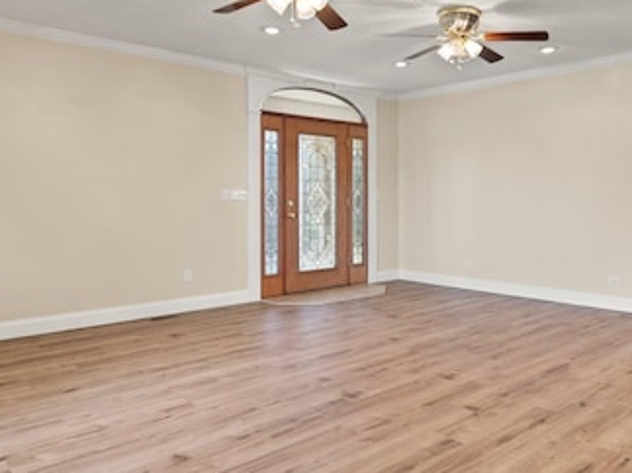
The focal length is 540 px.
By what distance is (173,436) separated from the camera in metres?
2.99

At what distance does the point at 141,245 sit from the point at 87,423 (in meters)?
2.76

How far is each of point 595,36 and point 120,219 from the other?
15.8ft

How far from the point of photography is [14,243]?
5187mm

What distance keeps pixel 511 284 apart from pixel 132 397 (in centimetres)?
440

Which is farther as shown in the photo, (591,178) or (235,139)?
(235,139)

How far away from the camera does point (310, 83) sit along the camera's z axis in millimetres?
6763

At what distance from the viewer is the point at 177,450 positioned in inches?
112

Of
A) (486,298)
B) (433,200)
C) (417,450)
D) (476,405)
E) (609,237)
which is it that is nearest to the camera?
(417,450)

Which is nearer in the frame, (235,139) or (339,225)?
(235,139)

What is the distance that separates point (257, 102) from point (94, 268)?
245 cm

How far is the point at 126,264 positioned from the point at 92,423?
8.76 ft

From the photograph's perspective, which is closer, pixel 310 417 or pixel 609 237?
pixel 310 417

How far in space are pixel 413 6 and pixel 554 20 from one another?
4.00 ft

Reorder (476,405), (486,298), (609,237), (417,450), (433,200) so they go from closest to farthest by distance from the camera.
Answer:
1. (417,450)
2. (476,405)
3. (609,237)
4. (486,298)
5. (433,200)

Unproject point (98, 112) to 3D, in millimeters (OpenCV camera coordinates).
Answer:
(-1973, -1190, 5516)

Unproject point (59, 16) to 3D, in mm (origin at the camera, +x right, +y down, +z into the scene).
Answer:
(-2029, -1816, 4800)

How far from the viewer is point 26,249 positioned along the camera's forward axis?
5.24 meters

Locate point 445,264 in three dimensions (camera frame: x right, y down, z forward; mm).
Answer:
(1795, 382, 7231)

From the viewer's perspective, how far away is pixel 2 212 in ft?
16.8

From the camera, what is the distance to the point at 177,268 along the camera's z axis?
604 centimetres

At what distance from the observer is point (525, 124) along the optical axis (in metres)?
6.01

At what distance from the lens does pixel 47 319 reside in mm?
5364
